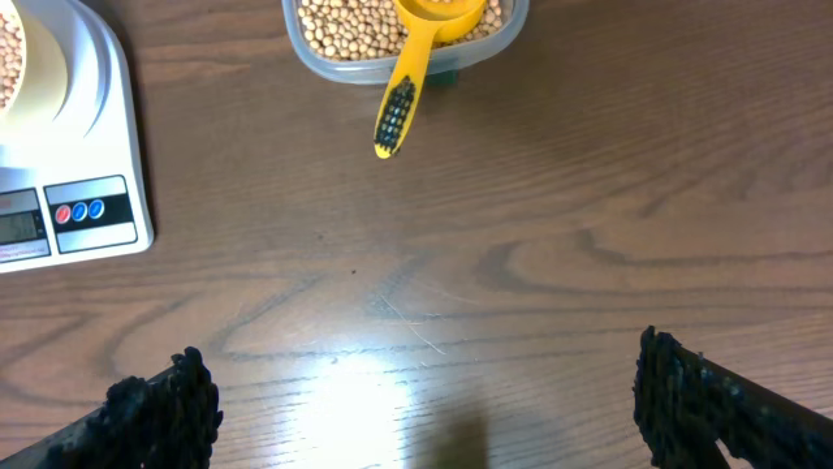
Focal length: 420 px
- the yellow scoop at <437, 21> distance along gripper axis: 22.6 centimeters.
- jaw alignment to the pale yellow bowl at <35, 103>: 25.4 centimeters left, then 3.3 centimeters up.
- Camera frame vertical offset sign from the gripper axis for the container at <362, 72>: Up.
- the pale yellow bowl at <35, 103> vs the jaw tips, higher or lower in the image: Higher.
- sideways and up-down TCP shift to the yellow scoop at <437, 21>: 1.5 centimeters right, then 8.2 centimeters up.
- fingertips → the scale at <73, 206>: 35.9 centimeters.
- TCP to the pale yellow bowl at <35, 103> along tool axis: 21.8 centimeters.
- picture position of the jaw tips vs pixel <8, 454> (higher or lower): Higher.
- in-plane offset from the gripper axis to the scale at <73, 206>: 26.8 centimeters left, then 4.7 centimeters down.
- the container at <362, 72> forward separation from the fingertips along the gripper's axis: 21.8 centimeters.
